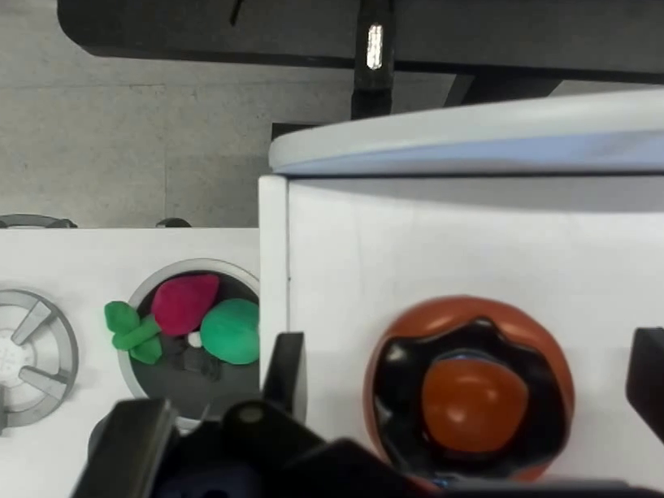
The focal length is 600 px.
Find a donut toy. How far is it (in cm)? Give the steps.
Position in the image: (474, 402)
Opposite edges: (363, 395), (571, 384)
Apparent span = sqrt((571 - 363)^2 + (395 - 384)^2) = 208 px
Physical span ≈ 5.8 cm
Depth = focal length * physical span / apparent span = 600 * 5.8 / 208 = 16.7 cm
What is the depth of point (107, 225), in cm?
103.1
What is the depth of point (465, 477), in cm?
16.9
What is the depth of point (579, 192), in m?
0.187
